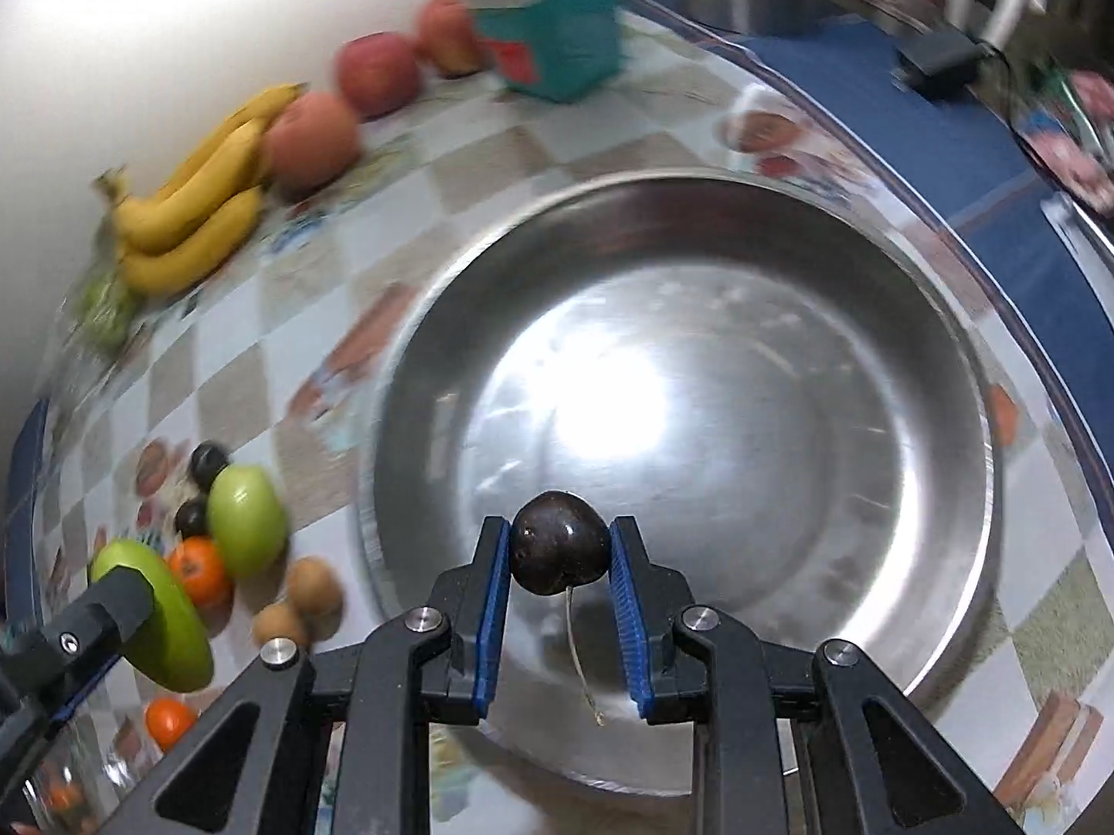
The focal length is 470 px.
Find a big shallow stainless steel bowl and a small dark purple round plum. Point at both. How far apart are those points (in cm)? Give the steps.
Big shallow stainless steel bowl: pixel (695, 354), depth ≈ 18.0 cm
Small dark purple round plum: pixel (558, 538), depth ≈ 11.2 cm
Offset in the image plane ≈ 7.6 cm
Depth offset = 18.0 - 11.2 = 6.8 cm
Distance = √(offset in the image plane² + depth offset²) = √(7.6² + 6.8²) = 10.2 cm
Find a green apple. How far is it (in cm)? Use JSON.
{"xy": [245, 510], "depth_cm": 16.8}
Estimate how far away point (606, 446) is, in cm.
17.5
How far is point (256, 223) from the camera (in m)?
0.29
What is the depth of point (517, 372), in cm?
19.3
